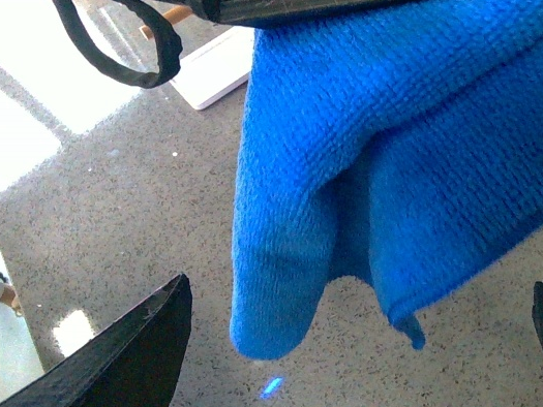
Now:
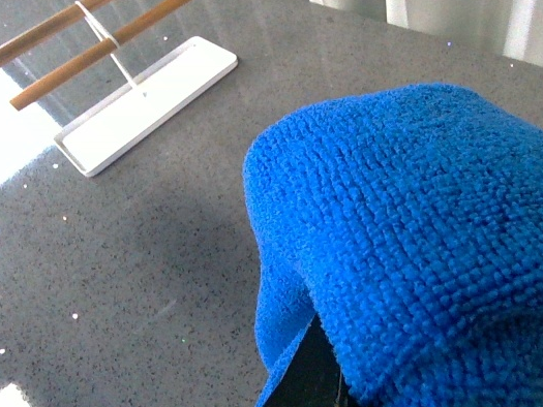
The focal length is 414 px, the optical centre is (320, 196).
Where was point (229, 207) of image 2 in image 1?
hidden
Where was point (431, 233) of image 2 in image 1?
moved
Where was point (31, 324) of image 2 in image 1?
[147, 233]
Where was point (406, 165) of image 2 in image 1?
moved
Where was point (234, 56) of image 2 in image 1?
hidden
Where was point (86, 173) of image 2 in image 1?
[195, 106]
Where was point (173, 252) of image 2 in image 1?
hidden
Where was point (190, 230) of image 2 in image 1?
hidden
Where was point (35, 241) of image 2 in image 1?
[149, 162]
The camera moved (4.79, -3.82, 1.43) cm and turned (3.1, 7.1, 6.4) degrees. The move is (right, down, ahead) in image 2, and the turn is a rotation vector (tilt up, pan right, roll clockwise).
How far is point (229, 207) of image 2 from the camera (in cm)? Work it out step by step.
Match in image 1: hidden, so can't triangulate
Depth by eye ≈ 43.0 cm
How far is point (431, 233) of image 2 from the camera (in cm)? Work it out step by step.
Match in image 1: it moved, so can't triangulate
Depth by eye ≈ 6.5 cm
